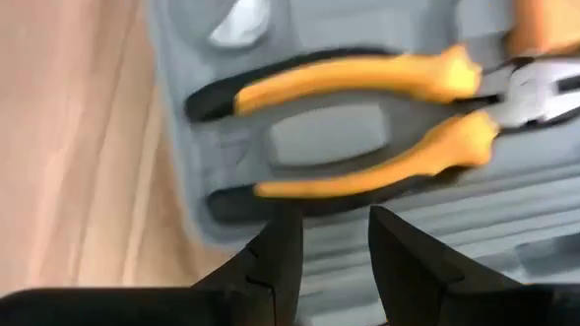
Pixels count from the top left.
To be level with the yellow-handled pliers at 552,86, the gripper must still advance 0.025 meters.
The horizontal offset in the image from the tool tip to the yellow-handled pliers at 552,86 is 0.078 meters to the right.
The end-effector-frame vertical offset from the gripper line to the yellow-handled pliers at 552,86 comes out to 0.043 meters up.
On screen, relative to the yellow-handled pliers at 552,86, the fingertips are lower.
